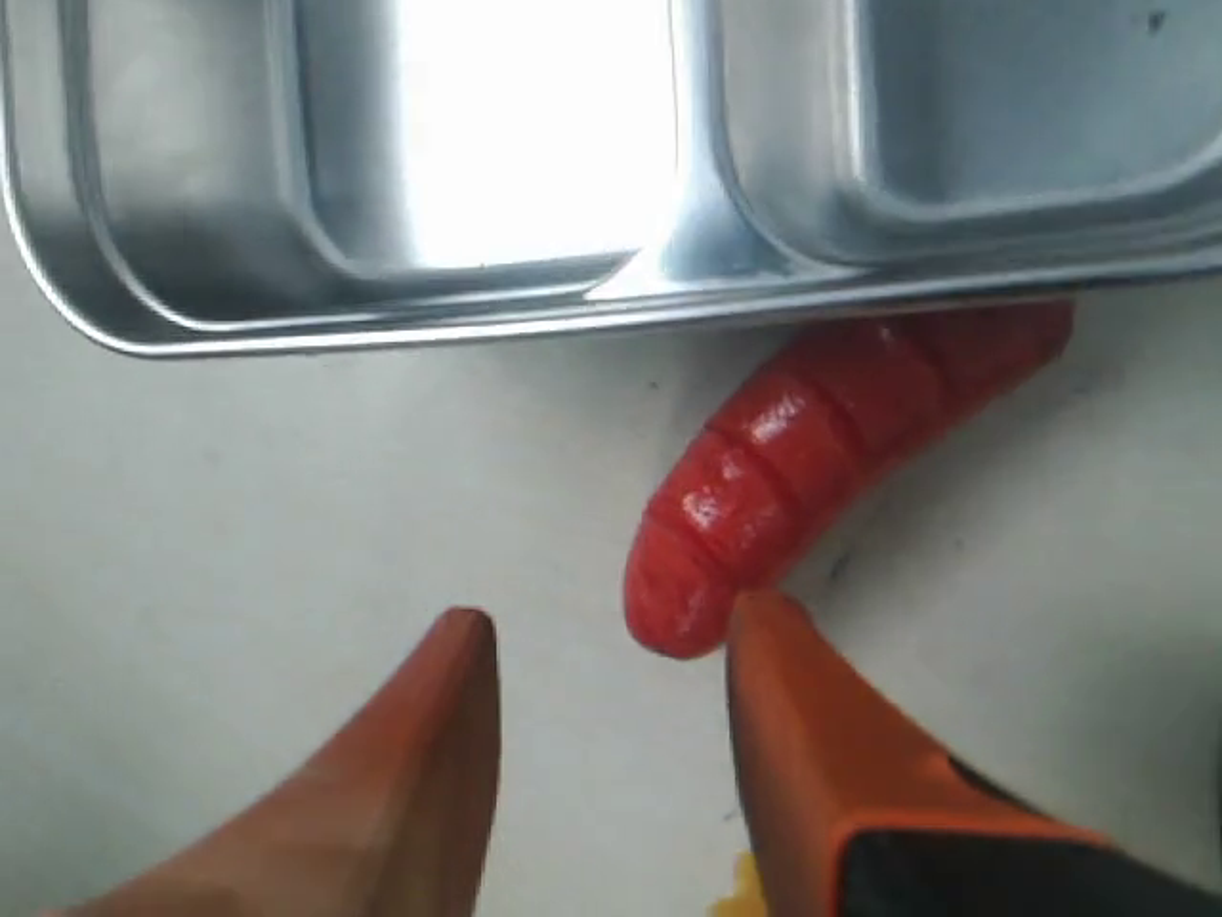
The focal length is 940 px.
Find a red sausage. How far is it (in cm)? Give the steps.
Position in the image: (825, 453)
Opposite edges: (762, 367), (867, 488)
Size in the image = √((867 - 762)² + (488 - 367)²) = 160 px
Real size ≈ 2.5 cm
Depth = focal length · real size / size in the image = 940 · 2.5 / 160 = 14.7 cm
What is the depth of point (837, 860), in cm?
7.2
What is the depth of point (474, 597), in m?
0.210
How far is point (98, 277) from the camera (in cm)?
17.3
